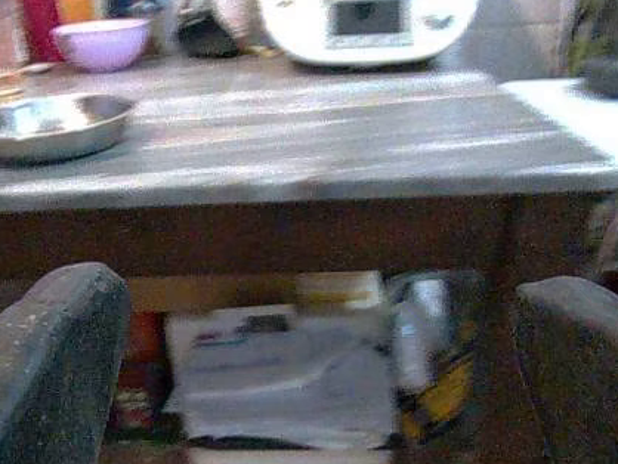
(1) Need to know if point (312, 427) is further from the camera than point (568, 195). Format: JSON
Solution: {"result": true}
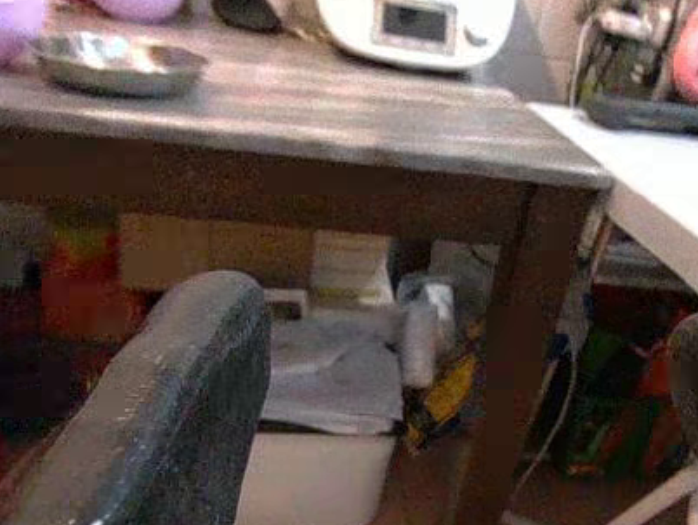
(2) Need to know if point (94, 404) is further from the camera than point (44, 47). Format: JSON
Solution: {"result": false}
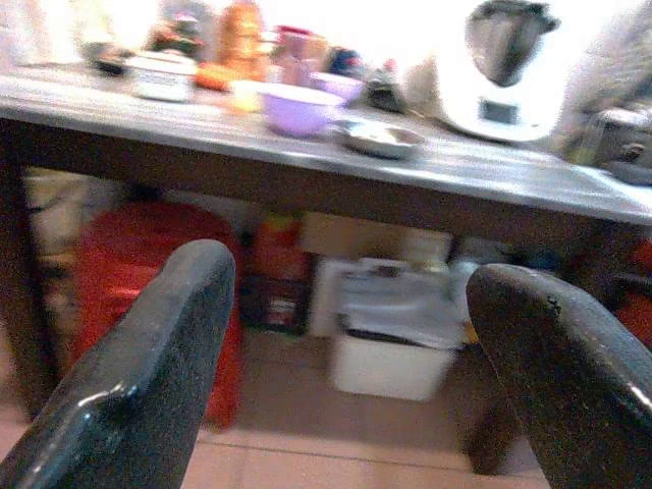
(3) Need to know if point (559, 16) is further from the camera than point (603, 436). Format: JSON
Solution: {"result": true}
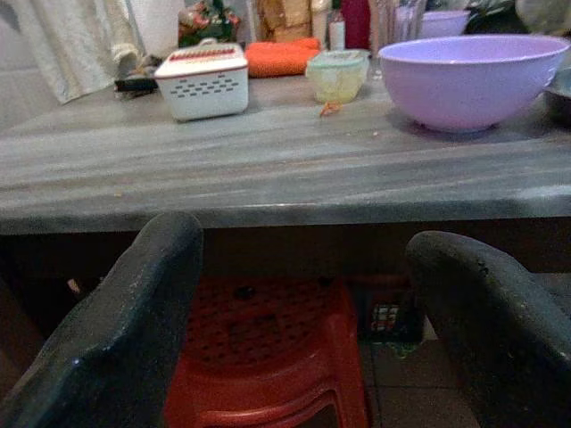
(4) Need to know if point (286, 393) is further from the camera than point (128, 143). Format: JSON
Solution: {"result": true}
